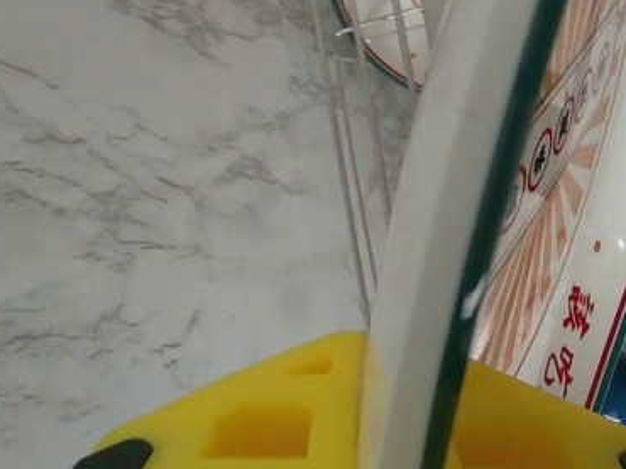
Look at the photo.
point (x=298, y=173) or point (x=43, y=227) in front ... point (x=43, y=227)
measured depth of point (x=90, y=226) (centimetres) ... 26
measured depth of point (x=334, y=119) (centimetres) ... 39
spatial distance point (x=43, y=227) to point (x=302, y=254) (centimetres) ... 15
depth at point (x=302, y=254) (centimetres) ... 36
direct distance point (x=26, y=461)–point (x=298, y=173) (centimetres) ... 19
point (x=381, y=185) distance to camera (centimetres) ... 44
